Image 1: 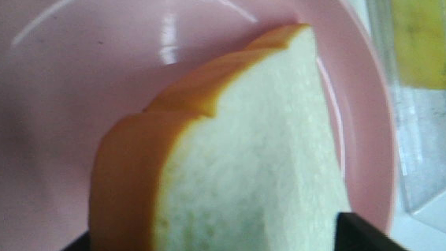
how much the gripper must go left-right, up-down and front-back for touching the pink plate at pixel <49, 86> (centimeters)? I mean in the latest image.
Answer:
left by 6.2 centimetres / up by 4.1 centimetres / forward by 3.3 centimetres
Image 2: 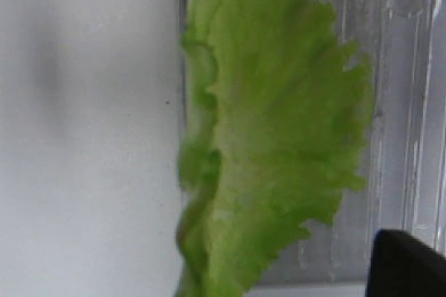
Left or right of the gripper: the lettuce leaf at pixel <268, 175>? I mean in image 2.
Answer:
right
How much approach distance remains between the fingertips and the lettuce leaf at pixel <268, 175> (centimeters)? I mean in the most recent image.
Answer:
4.9 centimetres
